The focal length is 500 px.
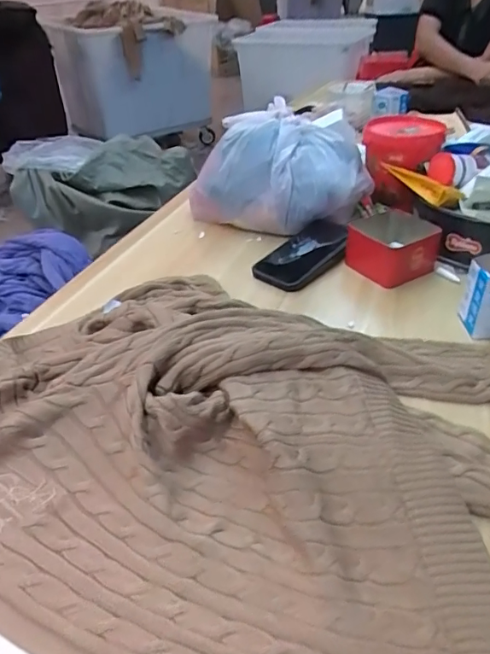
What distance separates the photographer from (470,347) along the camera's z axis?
0.55 metres

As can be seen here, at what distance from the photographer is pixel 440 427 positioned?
45.7 centimetres

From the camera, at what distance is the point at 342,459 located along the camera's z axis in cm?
40.2

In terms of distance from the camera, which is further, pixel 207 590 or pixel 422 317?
pixel 422 317

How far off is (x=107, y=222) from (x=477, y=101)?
1.23 m

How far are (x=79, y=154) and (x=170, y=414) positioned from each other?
63.37 inches

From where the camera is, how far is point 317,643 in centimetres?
31.7

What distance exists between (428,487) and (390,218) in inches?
17.75

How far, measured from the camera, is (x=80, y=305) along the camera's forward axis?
2.184 ft

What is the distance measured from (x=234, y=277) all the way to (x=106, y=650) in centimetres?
49.2

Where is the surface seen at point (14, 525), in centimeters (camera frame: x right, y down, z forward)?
(-18.0, 15.5, 38.9)

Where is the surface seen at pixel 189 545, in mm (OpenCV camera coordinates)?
(-42, 163, 371)

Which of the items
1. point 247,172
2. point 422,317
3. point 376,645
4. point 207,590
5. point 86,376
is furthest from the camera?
point 247,172

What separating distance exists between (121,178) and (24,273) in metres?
0.62

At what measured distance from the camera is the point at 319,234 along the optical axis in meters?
0.81

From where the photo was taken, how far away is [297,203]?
770mm

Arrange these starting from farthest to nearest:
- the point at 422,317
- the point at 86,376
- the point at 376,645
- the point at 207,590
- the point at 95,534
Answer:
the point at 422,317 > the point at 86,376 > the point at 95,534 > the point at 207,590 > the point at 376,645

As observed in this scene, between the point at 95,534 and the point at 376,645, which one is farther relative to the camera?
the point at 95,534

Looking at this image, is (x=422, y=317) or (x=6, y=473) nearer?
(x=6, y=473)

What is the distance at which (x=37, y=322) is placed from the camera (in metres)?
0.63

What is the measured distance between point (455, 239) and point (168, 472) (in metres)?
0.50

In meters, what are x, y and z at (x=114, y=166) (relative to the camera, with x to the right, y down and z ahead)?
(-0.476, -0.586, 1.825)

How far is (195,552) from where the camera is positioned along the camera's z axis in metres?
0.37
